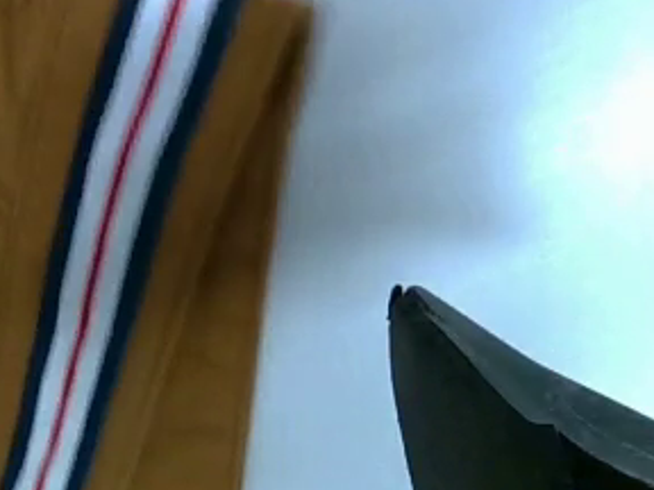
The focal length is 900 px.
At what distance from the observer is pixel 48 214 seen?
0.18 meters

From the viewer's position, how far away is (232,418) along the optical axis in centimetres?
20.2

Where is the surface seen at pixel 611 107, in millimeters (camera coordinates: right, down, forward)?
(50, -25, 166)

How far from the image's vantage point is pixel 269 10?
0.16 m

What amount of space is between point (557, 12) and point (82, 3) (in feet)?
0.27

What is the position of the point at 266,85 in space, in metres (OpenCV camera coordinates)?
(-0.011, -0.030, 0.165)

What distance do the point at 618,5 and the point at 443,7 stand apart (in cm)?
2.9

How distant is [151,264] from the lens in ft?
0.60

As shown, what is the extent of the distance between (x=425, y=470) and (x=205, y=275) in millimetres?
72

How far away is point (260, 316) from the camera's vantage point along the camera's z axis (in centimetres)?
18.9

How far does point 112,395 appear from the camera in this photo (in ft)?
0.65

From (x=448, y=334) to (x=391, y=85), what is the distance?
59 millimetres

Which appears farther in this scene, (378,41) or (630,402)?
(630,402)

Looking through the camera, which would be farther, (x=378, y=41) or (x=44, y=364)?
(x=44, y=364)

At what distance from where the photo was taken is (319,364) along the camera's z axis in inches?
7.67

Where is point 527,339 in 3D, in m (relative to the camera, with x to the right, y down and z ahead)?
(0.040, 0.019, 0.190)

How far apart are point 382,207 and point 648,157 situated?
0.05m

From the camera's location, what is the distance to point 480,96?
0.17 meters

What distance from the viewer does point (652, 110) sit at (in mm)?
166

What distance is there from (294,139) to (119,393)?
0.07 meters
